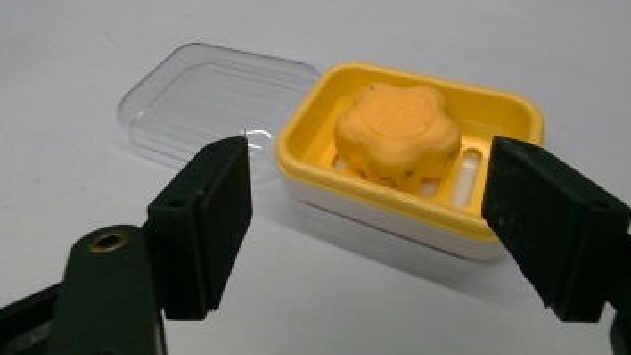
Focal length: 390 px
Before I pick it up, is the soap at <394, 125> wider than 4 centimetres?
yes
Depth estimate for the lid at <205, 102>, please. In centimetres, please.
29.1 centimetres
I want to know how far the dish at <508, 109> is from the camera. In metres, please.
0.215 metres
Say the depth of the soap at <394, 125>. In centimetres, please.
19.4 centimetres
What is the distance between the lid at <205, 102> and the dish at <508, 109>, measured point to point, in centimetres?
20.8 centimetres
